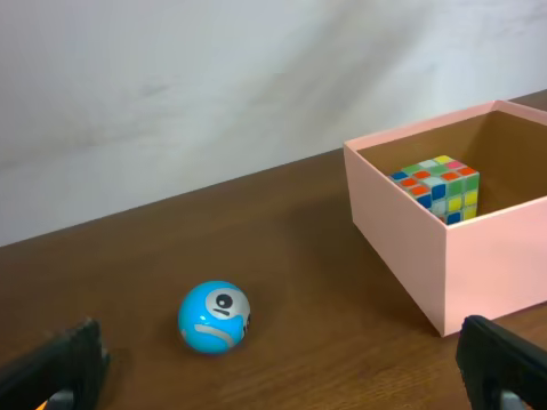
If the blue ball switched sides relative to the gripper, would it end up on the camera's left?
no
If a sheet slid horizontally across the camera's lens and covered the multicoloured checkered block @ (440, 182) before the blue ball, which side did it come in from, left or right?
right
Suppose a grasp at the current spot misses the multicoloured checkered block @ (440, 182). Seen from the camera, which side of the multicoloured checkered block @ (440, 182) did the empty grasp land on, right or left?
left
